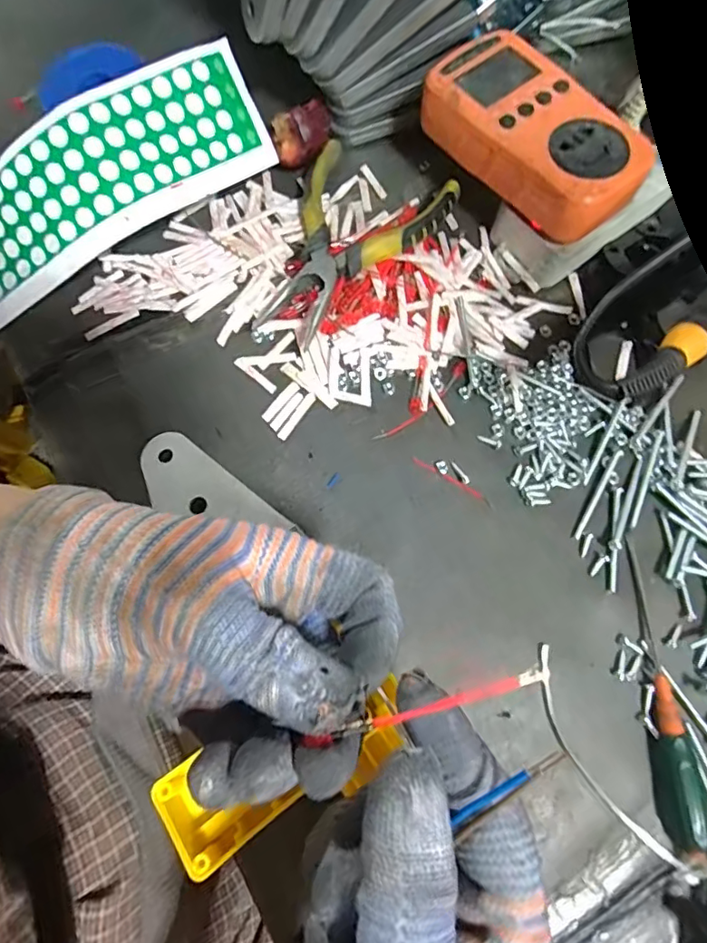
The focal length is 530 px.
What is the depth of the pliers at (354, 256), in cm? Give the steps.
Edges: (329, 140), (256, 332)
Actual span parallel to the image plane ≈ 12.6 cm
Span in pixels = √((329 − 256)² + (332 − 140)²) = 205 px
Depth = focal length × actual span ÷ span in pixels = 530 × 12.6 ÷ 205 = 32.6 cm
